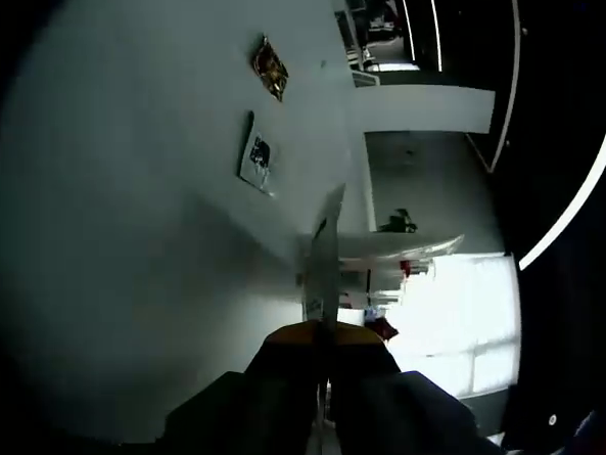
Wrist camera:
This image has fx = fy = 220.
Which one is farther, camera-wise: point x=234, y=167 or the table at x=138, y=234?
Answer: point x=234, y=167
Which sits further from the lens, the small flat sachet at x=258, y=161 or point x=173, y=99?
Answer: small flat sachet at x=258, y=161
Guess how far point x=342, y=342 is from the lens. In mm, please.
Answer: 92
How far is the table at x=138, y=234 to the gold packet at x=271, y=67, in mm?
Answer: 205
From the camera's point of view, is the gold packet at x=271, y=67 more than 90 millimeters away?
Answer: yes
From the camera's point of view, how much farther is point x=451, y=127 than the pale tube at x=393, y=246, in mm?
Answer: 2055
Looking at this photo, what's the depth of point x=315, y=42, in mm?
Answer: 327
